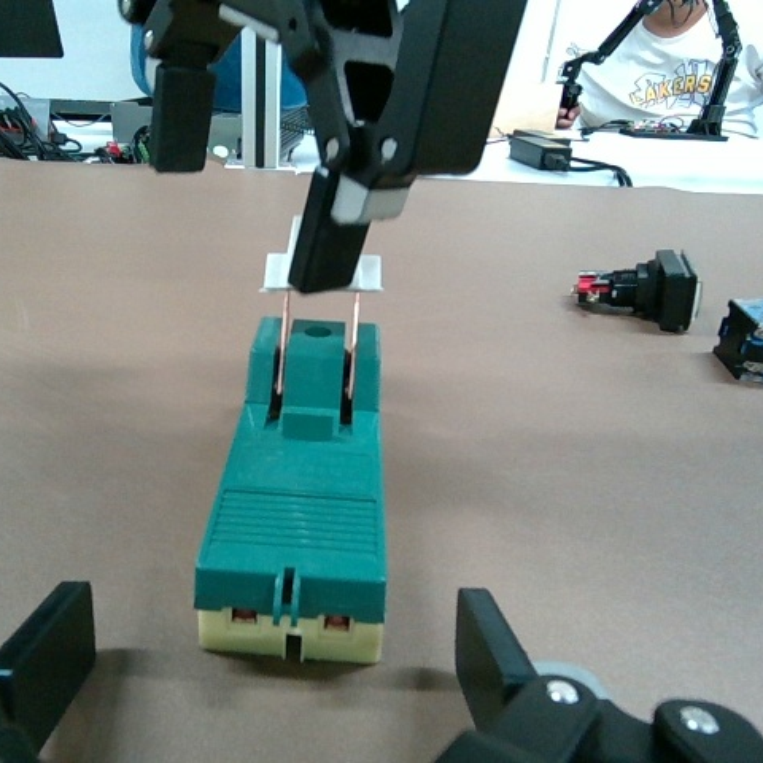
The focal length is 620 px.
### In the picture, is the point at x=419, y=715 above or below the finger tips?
In the picture, the point at x=419, y=715 is below the finger tips.

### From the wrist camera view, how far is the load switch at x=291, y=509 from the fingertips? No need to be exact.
Something like 4 centimeters.

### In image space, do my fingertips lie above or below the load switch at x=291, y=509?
The fingertips appear below the load switch at x=291, y=509 in the picture.

